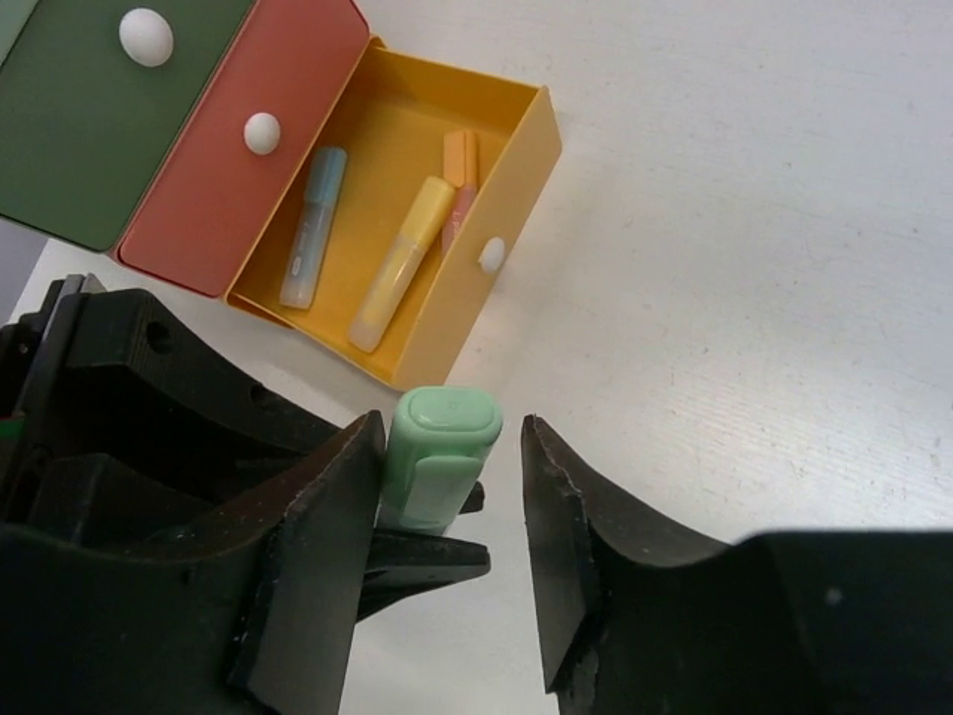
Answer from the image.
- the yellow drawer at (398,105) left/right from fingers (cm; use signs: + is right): -5.2
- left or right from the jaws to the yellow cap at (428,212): left
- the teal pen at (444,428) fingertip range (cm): 2.9
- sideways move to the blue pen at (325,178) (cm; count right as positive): -10.1
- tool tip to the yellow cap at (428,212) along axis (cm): 21.8
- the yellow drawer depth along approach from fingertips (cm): 32.2
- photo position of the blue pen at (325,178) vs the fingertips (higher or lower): higher
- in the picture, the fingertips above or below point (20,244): below
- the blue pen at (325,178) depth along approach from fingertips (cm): 27.4
